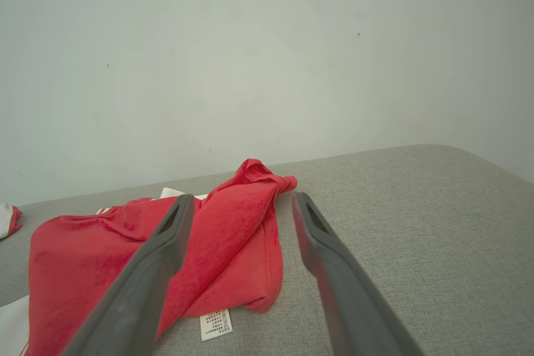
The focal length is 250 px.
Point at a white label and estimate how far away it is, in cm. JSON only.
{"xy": [214, 321], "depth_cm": 21.0}
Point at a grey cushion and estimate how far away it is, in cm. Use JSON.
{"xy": [455, 233], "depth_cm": 24.7}
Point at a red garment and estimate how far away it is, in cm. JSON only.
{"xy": [84, 247], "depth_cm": 26.4}
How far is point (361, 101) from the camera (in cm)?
58.9
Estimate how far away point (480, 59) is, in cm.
53.1
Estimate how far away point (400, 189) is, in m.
0.331
